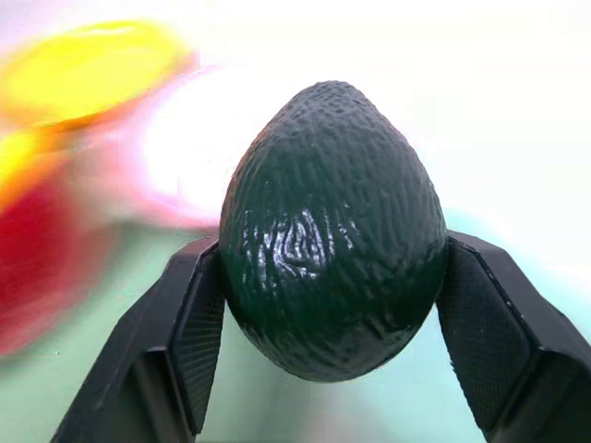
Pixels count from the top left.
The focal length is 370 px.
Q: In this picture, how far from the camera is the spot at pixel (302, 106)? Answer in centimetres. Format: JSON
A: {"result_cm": 9.0}
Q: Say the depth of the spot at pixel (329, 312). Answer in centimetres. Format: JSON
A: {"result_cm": 6.9}
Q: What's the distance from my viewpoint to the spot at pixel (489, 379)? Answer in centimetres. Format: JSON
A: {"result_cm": 6.7}
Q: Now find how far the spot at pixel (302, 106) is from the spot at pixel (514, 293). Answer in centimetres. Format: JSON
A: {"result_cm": 6.1}
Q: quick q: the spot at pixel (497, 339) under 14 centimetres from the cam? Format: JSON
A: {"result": true}
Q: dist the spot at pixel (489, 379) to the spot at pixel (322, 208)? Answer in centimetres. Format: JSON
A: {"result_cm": 4.5}
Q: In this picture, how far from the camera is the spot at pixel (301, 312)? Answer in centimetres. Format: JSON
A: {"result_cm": 7.0}
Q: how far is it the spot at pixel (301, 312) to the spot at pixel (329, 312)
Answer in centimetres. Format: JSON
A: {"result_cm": 0.5}
